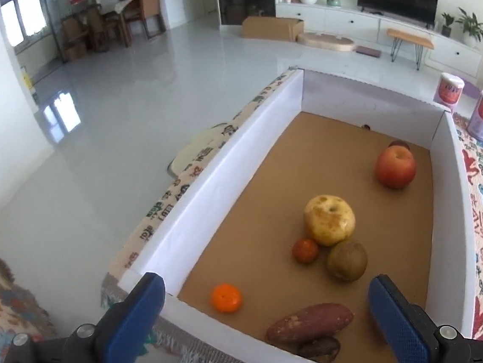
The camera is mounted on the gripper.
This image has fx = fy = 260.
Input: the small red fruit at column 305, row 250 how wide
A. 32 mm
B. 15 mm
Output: A. 32 mm
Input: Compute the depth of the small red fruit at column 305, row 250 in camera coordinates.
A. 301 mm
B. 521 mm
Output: A. 301 mm
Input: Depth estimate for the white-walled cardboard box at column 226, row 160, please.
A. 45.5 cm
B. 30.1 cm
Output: B. 30.1 cm
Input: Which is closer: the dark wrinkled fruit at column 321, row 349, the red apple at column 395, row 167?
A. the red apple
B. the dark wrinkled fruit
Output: B. the dark wrinkled fruit
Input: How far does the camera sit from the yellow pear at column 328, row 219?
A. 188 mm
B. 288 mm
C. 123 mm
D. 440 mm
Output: B. 288 mm
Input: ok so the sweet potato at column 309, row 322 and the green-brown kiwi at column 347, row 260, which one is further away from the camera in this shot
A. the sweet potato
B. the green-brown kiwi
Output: B. the green-brown kiwi
